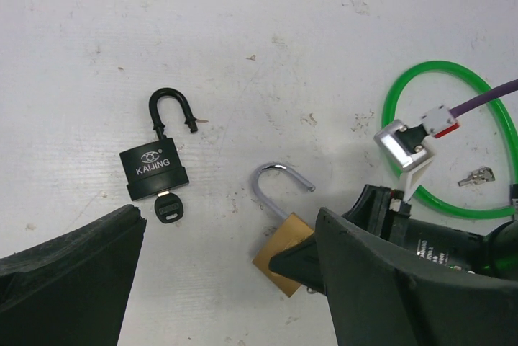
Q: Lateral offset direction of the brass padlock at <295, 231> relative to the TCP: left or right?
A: The brass padlock at <295, 231>? right.
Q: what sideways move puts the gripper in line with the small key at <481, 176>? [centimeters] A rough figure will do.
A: Roughly 32 centimeters to the right.
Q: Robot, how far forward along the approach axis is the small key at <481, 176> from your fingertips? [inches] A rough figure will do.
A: About 7 inches.
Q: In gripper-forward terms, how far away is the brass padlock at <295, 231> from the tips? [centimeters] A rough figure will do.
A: Approx. 7 centimeters.
